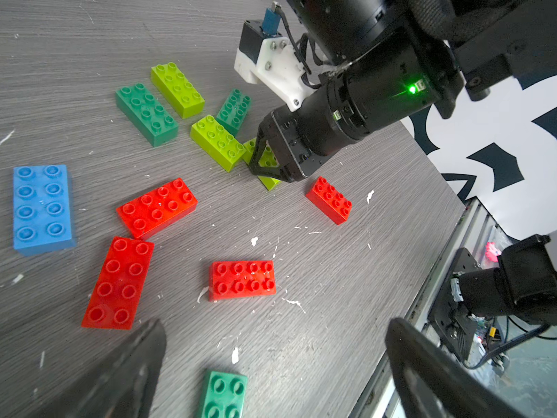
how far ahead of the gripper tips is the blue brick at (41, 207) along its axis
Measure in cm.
Around 9.5 cm.
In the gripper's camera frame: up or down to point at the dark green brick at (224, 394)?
Down.
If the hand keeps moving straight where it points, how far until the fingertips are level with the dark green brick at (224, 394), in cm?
Around 3.6 cm.
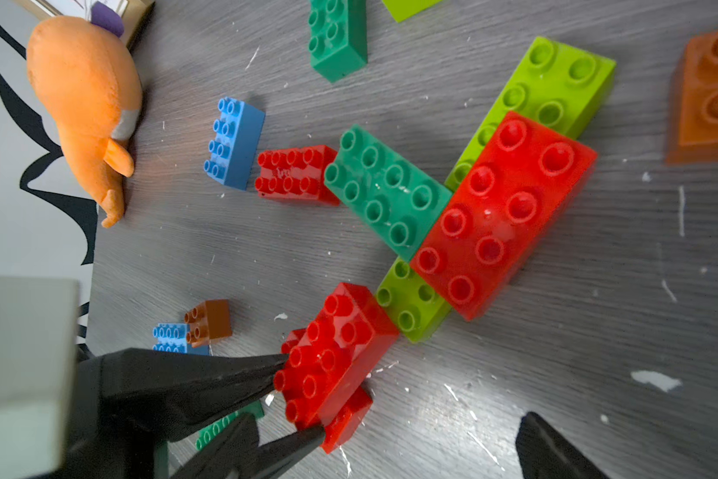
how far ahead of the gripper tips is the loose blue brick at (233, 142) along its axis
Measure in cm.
Around 18.7 cm.
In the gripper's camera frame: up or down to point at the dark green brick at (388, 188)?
Up.
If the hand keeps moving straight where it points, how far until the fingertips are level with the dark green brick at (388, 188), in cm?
Around 6.7 cm.
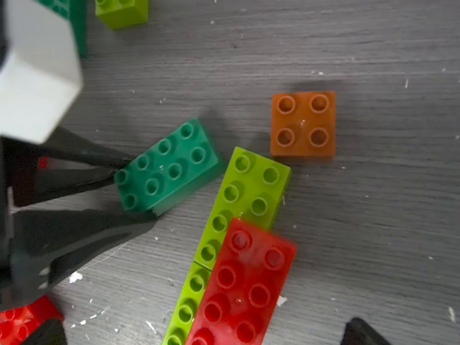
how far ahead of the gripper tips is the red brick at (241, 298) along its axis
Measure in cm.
Around 3.1 cm.
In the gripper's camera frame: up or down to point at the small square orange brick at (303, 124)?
Up.
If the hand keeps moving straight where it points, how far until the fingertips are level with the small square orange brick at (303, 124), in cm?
Around 8.6 cm.
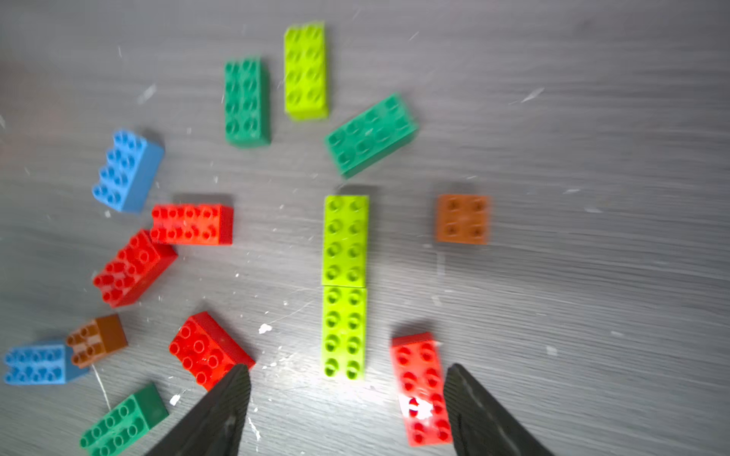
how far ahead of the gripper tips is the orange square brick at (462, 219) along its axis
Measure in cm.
Around 9.9 cm.
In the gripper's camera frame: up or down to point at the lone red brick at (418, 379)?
Down.
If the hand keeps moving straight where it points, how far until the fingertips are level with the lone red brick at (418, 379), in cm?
Around 5.3 cm.
